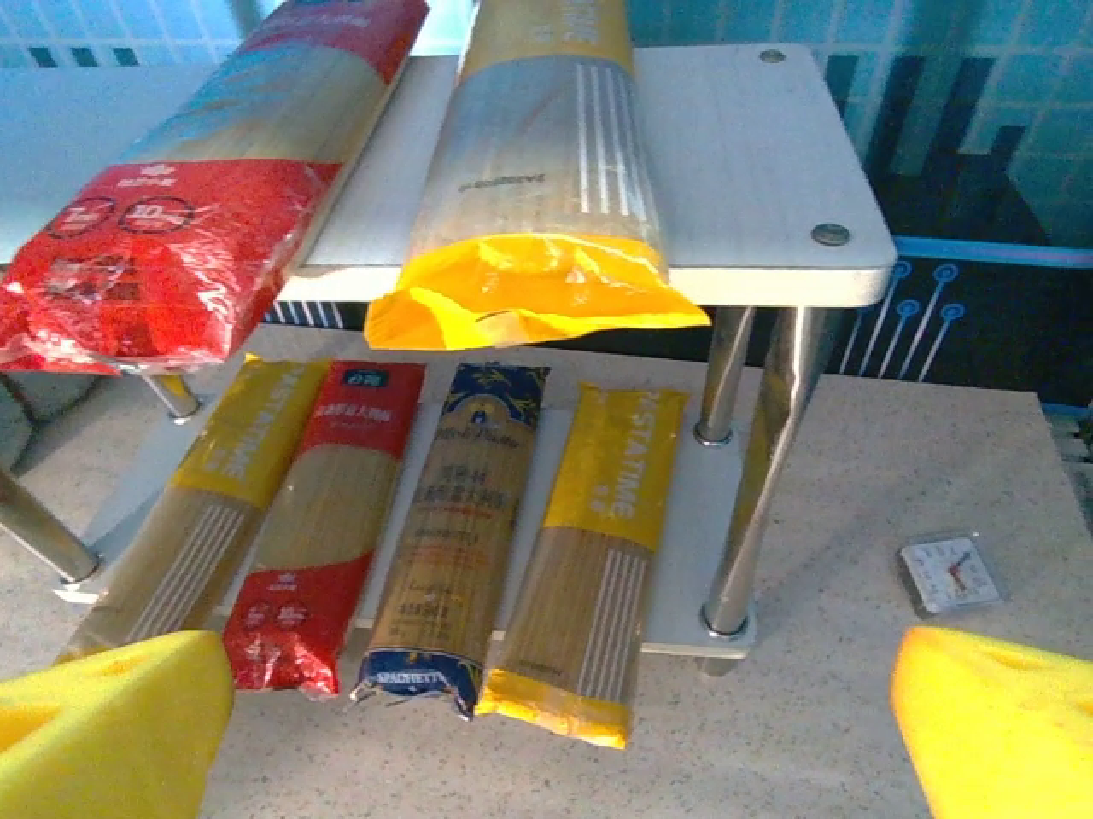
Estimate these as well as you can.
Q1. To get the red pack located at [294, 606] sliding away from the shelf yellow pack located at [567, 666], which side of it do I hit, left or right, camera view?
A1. Right

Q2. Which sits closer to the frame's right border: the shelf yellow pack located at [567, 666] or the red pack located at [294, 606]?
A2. The shelf yellow pack

